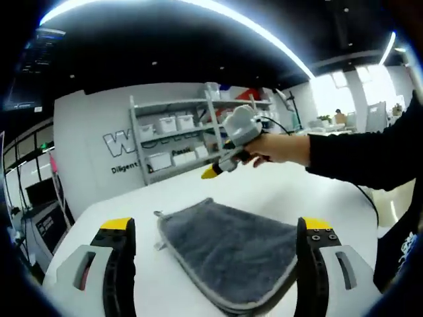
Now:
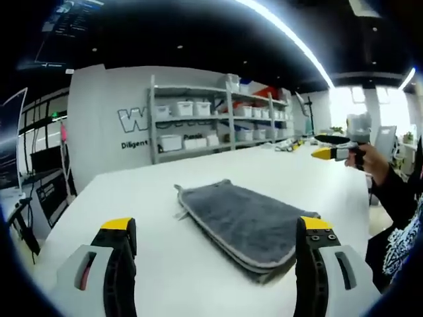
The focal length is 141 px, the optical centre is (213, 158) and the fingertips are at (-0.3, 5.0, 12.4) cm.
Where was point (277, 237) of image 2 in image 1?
[259, 269]
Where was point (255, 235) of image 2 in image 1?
[233, 268]
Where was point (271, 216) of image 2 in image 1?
[255, 241]
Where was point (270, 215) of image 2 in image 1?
[253, 239]
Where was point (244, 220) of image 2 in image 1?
[223, 249]
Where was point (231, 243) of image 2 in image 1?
[205, 280]
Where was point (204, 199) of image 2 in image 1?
[182, 226]
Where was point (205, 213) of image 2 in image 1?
[181, 243]
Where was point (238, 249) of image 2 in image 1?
[211, 287]
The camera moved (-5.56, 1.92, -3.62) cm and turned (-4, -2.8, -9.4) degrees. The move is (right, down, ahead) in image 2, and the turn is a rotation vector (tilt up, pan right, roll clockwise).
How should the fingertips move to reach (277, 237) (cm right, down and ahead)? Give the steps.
Same point in image 1: (259, 269)
Lens distortion: too large to triangulate
Depth ~ 17.2 cm
Right of the camera ~ 9.7 cm
Down from the camera ~ 12.1 cm
From the fingertips = (right, down, depth) - fingertips = (9.7, 12.1, 17.2) - (-0.3, 5.0, 12.4) = (10.0, 7.1, 4.8) cm
Between the fingers? no
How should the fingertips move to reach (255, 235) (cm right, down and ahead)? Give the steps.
Same point in image 1: (233, 268)
Lens distortion: too large to triangulate
Depth ~ 18.8 cm
Right of the camera ~ 6.5 cm
Down from the camera ~ 12.0 cm
From the fingertips = (right, down, depth) - fingertips = (6.5, 12.0, 18.8) - (-0.3, 5.0, 12.4) = (6.8, 7.0, 6.4) cm
Between the fingers? no
